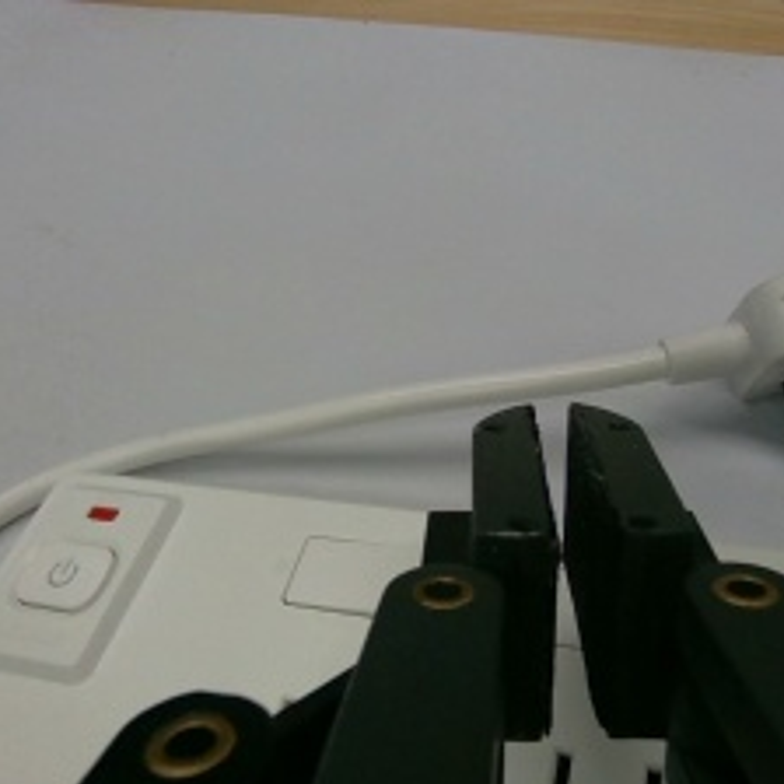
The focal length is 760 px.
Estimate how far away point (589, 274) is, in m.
0.215
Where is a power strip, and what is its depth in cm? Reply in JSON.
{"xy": [173, 589], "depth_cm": 13.6}
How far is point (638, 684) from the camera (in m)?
0.078
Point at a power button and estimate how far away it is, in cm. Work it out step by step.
Pixel: (68, 568)
Endpoints: (58, 611), (69, 545)
Size in pixels = √((69 − 58)² + (611 − 545)²) = 67 px
True size ≈ 1.3 cm
Distance = focal length × true size ÷ size in pixels = 760 × 1.3 ÷ 67 = 14.7 cm
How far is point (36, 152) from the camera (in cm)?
31.9
